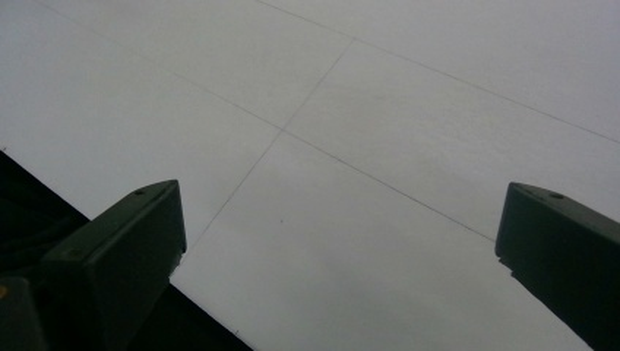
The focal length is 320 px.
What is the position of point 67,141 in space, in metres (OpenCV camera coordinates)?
(-0.163, -0.023, 0.213)

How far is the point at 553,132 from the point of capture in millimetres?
192

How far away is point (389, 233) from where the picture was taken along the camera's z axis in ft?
0.571

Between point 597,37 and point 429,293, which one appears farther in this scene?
point 597,37

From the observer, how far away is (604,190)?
0.175m

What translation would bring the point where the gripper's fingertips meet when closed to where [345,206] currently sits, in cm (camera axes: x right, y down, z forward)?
(1.2, 1.2, 7.0)

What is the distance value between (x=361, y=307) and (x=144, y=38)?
25.2 cm

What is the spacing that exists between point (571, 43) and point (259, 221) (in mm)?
244

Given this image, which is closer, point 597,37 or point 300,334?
point 300,334

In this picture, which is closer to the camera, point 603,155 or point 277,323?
point 277,323

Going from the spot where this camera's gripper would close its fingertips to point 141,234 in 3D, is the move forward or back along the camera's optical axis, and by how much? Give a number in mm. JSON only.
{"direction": "back", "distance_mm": 44}

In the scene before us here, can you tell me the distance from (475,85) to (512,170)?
63mm

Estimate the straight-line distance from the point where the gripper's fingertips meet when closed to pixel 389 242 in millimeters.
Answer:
75

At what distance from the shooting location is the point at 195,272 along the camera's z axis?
17.2cm

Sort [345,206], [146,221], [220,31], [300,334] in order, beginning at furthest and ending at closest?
[220,31]
[345,206]
[300,334]
[146,221]

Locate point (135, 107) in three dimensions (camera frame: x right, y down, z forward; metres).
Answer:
(-0.122, -0.047, 0.222)

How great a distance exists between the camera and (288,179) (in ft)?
0.629

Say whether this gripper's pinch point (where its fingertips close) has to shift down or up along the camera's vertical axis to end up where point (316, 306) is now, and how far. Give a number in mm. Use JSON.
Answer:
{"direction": "down", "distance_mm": 60}

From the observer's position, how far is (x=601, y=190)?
17.5cm

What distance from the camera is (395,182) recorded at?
0.186 m

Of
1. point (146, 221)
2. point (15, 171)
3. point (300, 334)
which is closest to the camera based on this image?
point (146, 221)

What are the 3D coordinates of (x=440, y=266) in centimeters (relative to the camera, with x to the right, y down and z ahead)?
(6.8, 4.8, 16.5)

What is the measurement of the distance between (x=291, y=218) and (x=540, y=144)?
0.509ft

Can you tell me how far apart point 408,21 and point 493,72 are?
7.3 cm

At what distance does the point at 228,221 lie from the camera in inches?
7.21

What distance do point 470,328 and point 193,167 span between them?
176 millimetres

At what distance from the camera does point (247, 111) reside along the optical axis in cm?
21.4
